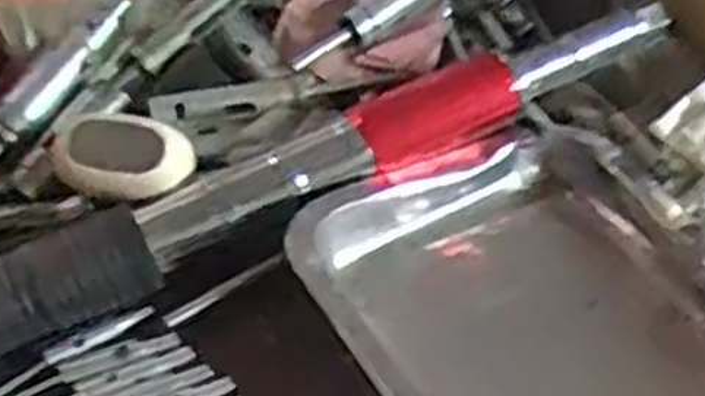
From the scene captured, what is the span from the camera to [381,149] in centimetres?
50.2

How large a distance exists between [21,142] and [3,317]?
0.098 meters

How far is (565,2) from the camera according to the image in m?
0.649

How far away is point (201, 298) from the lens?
474 mm

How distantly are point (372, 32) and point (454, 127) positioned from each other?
79 millimetres

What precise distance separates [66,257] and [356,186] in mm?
134

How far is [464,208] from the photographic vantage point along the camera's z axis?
20.22 inches

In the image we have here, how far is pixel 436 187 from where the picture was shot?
51.2cm

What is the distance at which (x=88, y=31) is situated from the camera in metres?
0.535

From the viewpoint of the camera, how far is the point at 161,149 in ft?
1.577

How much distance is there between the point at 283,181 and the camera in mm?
489

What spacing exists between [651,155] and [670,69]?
5.3cm

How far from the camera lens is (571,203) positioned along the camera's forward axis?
0.518 m

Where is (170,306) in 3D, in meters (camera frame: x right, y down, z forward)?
(-0.082, 0.050, 0.473)

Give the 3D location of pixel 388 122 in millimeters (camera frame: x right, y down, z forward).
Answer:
(18, -37, 507)

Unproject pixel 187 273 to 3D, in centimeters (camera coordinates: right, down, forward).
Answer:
(-7.4, 3.5, 47.7)
